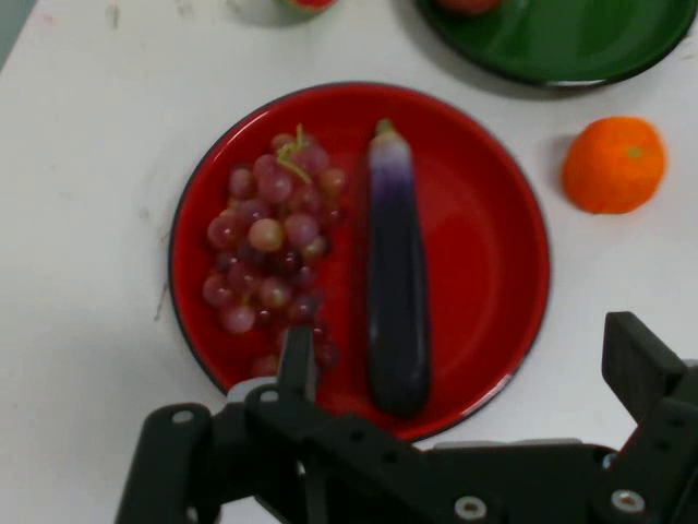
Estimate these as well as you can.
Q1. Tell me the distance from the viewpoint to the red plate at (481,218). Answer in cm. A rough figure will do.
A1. ~45 cm

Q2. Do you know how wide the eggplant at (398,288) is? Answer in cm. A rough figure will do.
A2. ~4 cm

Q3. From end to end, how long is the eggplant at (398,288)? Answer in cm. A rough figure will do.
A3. ~19 cm

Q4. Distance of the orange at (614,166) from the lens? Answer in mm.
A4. ~422 mm

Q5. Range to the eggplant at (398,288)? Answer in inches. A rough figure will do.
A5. ~16 in

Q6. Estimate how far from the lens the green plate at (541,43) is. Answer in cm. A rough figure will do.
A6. ~50 cm

